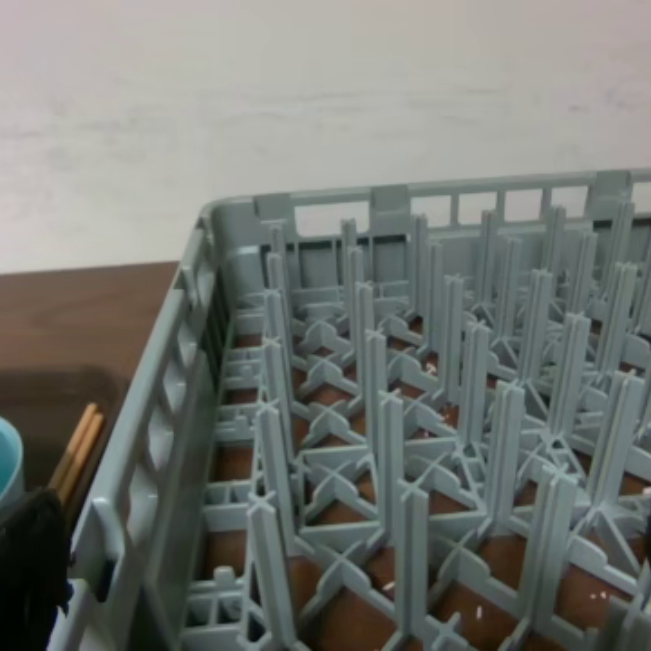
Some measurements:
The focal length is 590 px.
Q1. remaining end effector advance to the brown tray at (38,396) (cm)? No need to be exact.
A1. Still 28 cm.

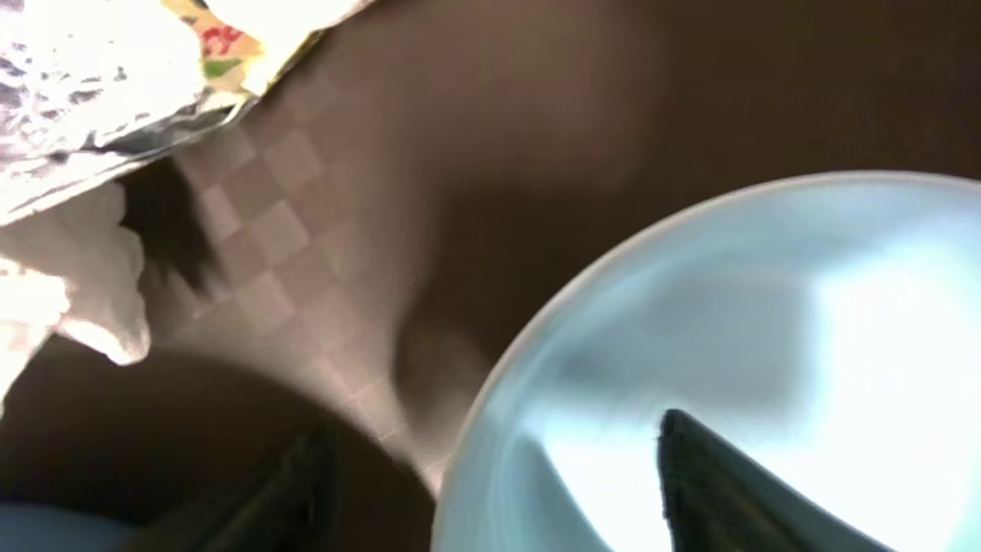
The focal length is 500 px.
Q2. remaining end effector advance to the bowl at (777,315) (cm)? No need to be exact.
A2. Still 3 cm.

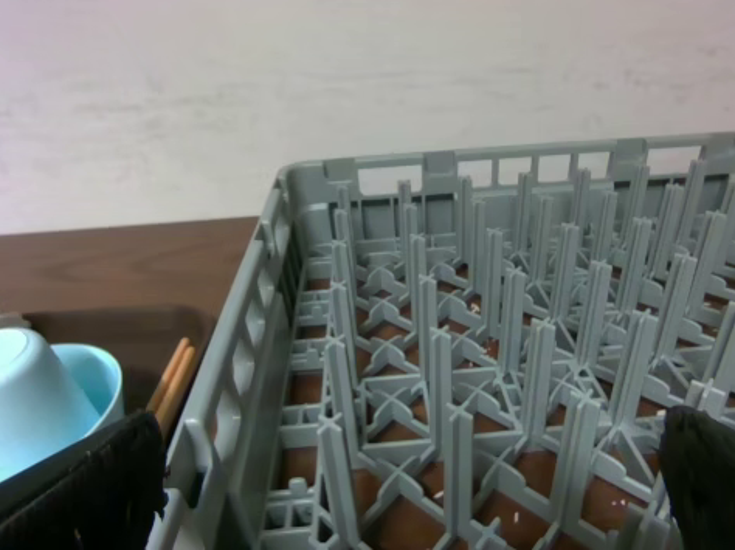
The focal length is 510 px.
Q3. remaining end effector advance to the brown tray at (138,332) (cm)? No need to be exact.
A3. Still 28 cm.

